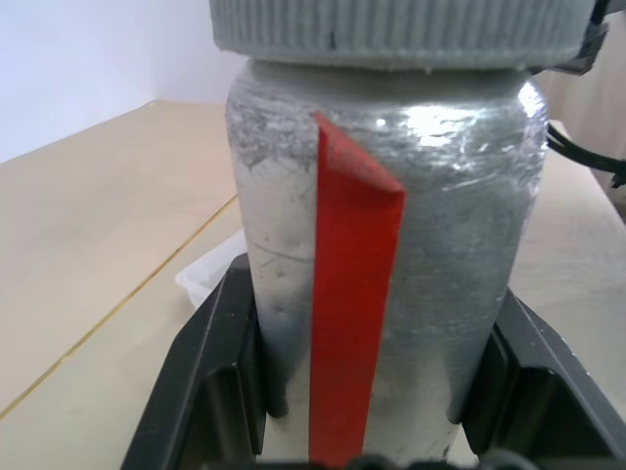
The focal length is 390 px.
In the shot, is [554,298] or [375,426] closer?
[375,426]

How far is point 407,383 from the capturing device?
61mm

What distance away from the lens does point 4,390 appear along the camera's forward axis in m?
0.231

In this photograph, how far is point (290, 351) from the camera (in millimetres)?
62

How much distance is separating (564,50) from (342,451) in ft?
0.239

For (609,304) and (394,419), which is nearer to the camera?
(394,419)

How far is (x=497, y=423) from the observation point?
6.4 cm

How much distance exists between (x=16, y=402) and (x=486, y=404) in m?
0.269

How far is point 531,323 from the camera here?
66mm

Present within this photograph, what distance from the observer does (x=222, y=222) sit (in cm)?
37.2

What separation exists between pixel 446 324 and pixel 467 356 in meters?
0.010

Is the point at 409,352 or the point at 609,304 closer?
the point at 409,352

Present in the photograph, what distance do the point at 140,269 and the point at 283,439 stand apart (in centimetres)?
28.5

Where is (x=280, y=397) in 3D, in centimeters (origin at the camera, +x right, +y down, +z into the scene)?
(-0.6, 2.9, 7.0)

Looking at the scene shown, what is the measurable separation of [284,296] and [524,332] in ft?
0.133

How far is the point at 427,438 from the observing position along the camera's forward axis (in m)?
0.070

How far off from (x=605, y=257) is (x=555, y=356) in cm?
31.9

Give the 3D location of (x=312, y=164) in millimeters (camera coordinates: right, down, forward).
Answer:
(0, -10, 55)

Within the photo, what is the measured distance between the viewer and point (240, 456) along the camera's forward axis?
6.4 centimetres

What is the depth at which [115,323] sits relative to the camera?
274 mm

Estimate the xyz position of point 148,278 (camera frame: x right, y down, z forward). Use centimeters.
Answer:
(-13.4, 3.4, 31.2)
